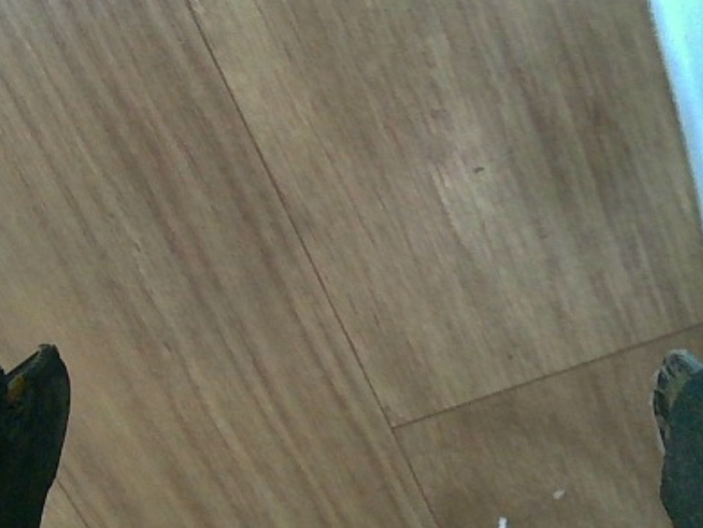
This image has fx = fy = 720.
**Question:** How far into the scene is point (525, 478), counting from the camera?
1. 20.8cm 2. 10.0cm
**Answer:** 1.

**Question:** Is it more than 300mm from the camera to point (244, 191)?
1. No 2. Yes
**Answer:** 1.

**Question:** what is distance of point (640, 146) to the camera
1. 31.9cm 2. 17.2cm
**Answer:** 2.

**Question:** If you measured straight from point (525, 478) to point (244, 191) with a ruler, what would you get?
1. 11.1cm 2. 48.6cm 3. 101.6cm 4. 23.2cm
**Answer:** 1.

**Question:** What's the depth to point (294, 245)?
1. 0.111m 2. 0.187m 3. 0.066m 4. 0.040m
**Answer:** 2.

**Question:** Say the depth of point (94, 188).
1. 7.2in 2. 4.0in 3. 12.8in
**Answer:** 1.

